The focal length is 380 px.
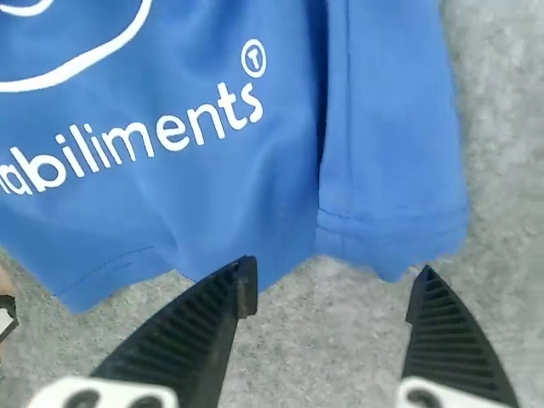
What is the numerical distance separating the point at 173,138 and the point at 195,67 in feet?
0.10

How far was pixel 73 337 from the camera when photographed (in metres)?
0.24

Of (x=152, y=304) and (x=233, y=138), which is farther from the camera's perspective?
(x=152, y=304)

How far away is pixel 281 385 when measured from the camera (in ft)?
0.82

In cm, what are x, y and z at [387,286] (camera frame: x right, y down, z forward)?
(6.4, 4.6, 20.8)

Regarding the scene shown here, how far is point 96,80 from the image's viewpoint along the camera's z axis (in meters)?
0.16

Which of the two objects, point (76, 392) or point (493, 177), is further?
point (493, 177)

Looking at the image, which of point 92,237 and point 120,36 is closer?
point 120,36

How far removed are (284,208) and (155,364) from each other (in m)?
0.11

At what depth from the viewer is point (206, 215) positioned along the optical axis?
0.18m

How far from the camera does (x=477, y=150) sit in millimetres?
173

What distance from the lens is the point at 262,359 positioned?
0.786 feet

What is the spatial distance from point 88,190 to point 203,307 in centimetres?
11.0

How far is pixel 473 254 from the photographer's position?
0.20 m

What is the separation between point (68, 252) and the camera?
204 mm

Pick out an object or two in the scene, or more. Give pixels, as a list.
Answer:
- hem [374, 229]

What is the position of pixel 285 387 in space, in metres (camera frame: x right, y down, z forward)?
(0.011, 0.120, 0.250)

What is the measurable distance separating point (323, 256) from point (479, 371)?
0.12 m
